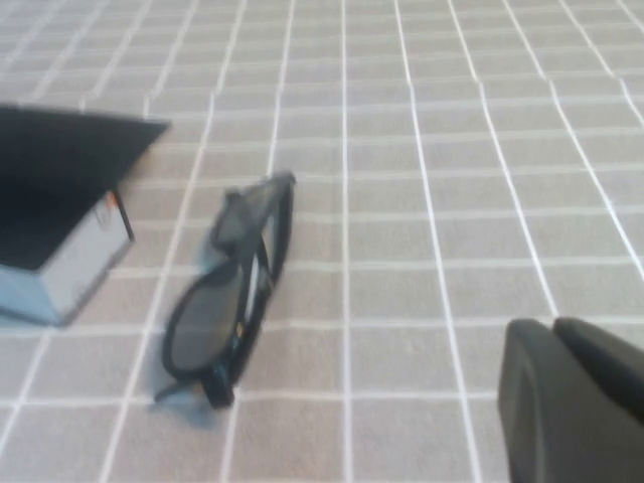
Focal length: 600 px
Comparing how far pixel (245, 235) and pixel (259, 28) are from the camera, the nearer is pixel (245, 235).
Of the case seen at (71, 268) and pixel (623, 167), the camera is farther from pixel (623, 167).
Pixel (246, 287) sits 0.287 meters from the camera.
Measured from the camera, pixel (494, 350) is 0.272 meters away.
The depth at pixel (333, 467) is 0.235 meters.
The real-world distance between pixel (26, 133) and the case seen at (71, 268) is approximately 0.110 meters.
As the crow flies, pixel (494, 350) to pixel (246, 287) is 0.117 meters.
